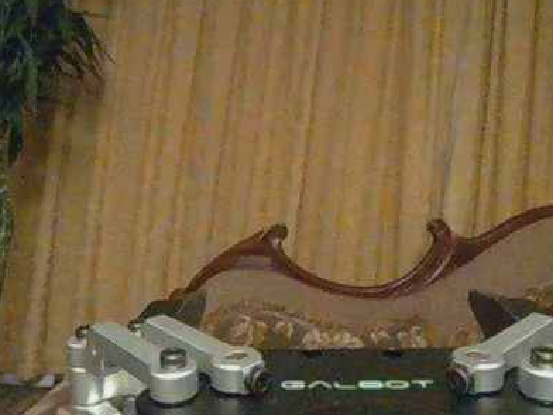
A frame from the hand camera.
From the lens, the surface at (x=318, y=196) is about 245 cm away.
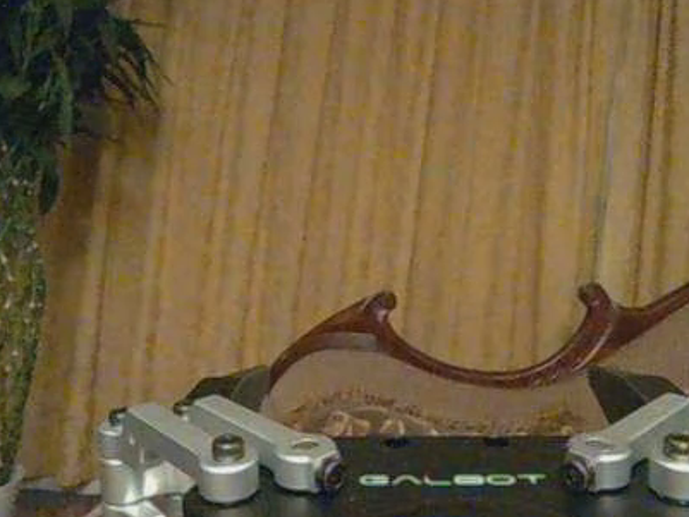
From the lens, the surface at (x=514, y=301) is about 231 cm away.
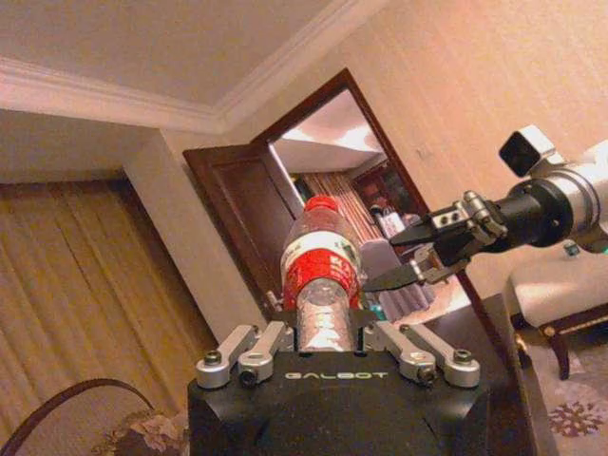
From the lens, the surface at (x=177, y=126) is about 242 cm away.
